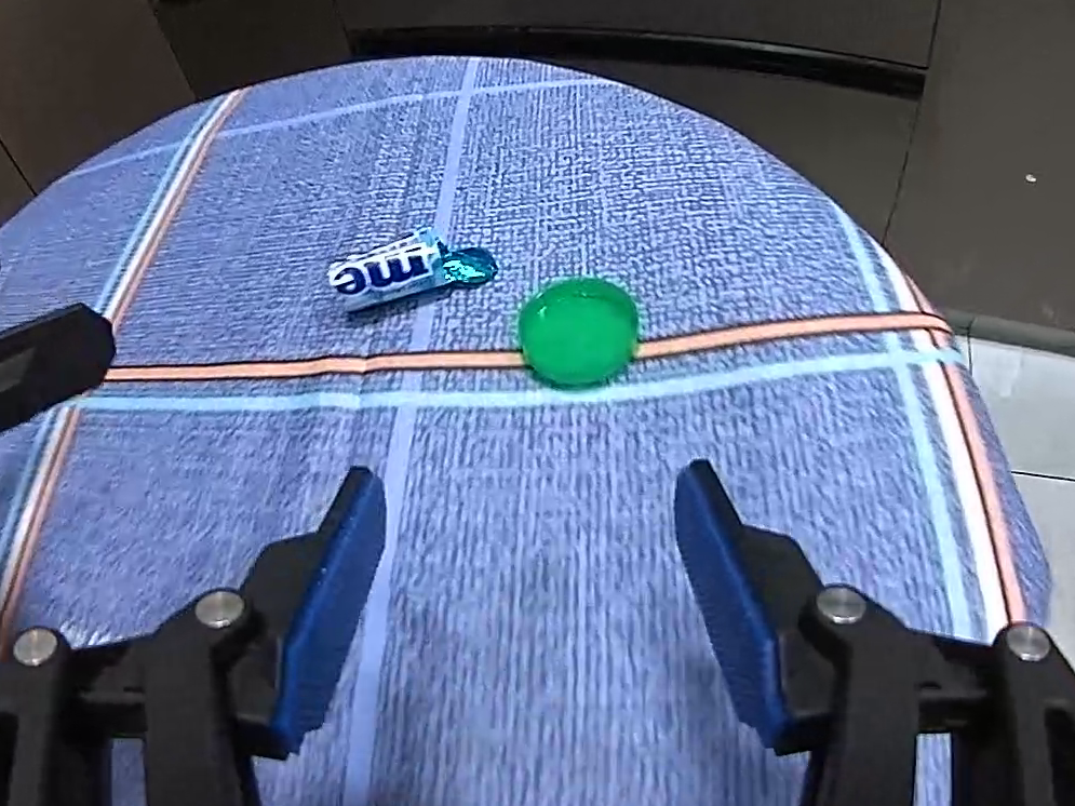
Q1. Find the true width of the green bottle cap. In mm, please. No need to be exact.
A1. 38 millimetres

Q2. the blue plaid cloth or the blue-and-white candy wrapper nearer to camera
A2. the blue plaid cloth

Q3. How far would I have to move to get from the blue-and-white candy wrapper near x=393, y=269 to the green bottle cap near x=577, y=332 in a straight line, in mm? No need to be exact.
A3. 63 millimetres

